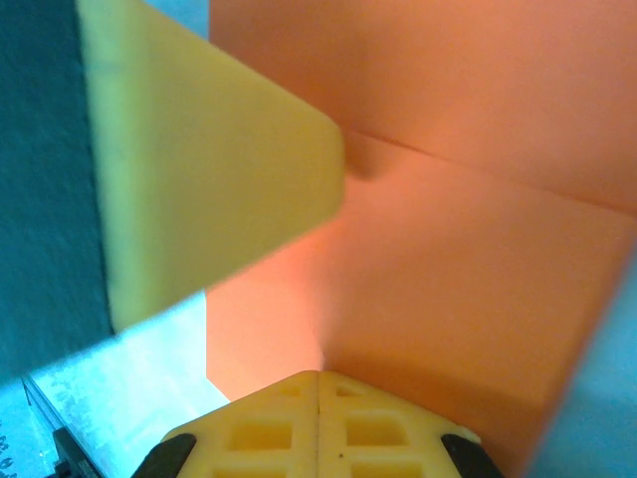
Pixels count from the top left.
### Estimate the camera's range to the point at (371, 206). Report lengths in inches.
3 inches.

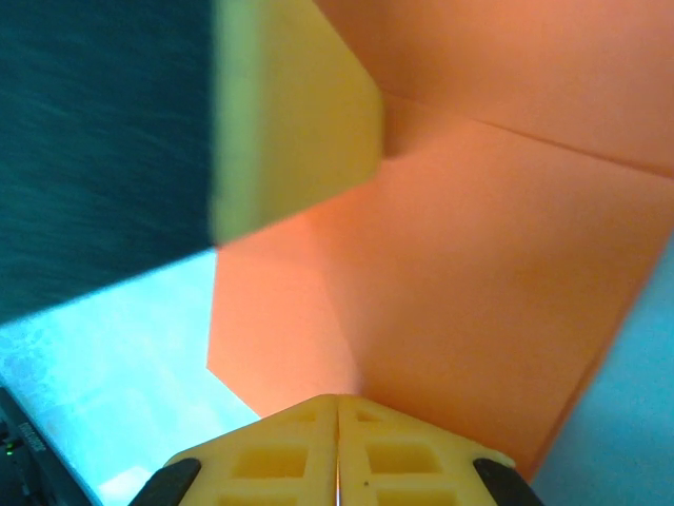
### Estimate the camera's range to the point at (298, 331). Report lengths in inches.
4 inches.

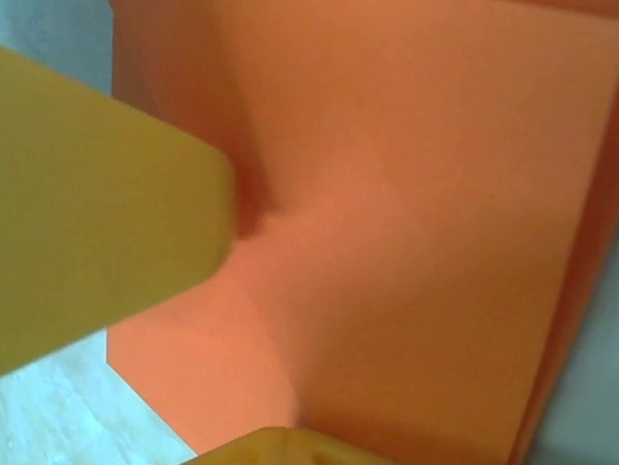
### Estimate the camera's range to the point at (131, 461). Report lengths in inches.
5 inches.

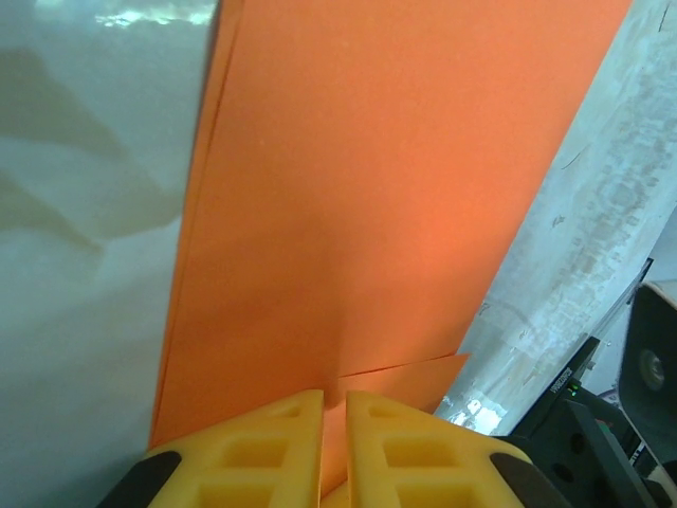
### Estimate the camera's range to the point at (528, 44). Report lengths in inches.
3 inches.

